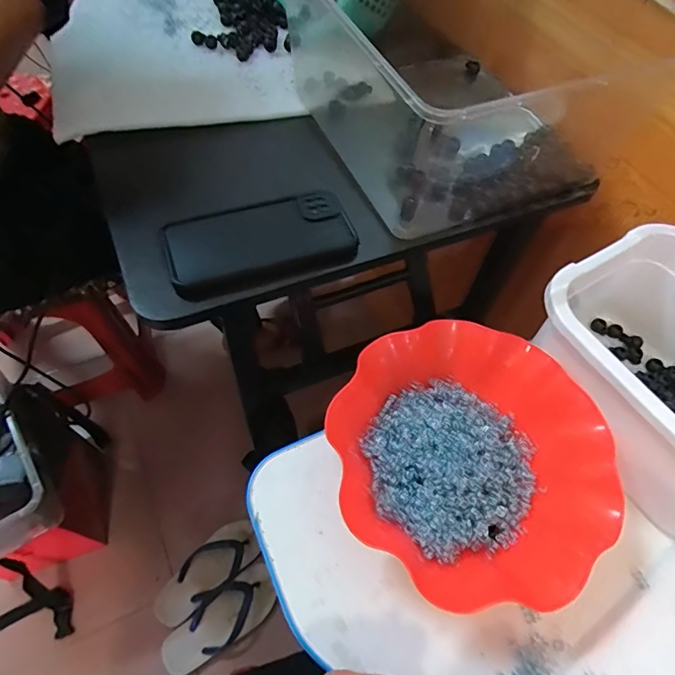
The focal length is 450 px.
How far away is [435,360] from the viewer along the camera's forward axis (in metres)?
0.427

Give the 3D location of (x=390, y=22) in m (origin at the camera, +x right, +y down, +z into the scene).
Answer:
(0.069, -0.408, 0.582)

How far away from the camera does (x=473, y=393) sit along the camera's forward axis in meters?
0.438

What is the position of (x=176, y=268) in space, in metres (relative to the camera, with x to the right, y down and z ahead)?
(-0.134, -0.057, 0.372)

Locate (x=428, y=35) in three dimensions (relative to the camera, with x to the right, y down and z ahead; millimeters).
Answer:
(121, -402, 598)

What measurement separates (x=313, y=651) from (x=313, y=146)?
0.488m

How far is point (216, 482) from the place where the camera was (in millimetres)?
1094

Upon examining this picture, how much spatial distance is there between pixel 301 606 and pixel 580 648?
0.706 ft

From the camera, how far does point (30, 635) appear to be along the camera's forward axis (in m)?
0.875

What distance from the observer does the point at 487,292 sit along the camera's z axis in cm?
63.7

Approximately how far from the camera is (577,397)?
0.382 meters

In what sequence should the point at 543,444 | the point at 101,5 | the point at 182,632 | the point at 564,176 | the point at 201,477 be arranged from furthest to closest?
the point at 201,477 > the point at 182,632 > the point at 101,5 > the point at 564,176 > the point at 543,444

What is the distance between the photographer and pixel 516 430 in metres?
0.418

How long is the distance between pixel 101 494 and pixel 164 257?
0.851 meters

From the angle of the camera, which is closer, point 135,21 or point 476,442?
point 476,442

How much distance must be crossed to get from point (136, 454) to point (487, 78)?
1051mm

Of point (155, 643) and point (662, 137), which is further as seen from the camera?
point (155, 643)

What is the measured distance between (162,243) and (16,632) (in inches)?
37.24

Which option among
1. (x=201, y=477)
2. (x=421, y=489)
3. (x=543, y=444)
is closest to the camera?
(x=421, y=489)

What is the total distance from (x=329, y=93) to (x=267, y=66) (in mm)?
93

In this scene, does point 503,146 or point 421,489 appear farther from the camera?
point 503,146

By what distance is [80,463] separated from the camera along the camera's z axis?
1.014 metres

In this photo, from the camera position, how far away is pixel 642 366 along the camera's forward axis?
47.8 cm
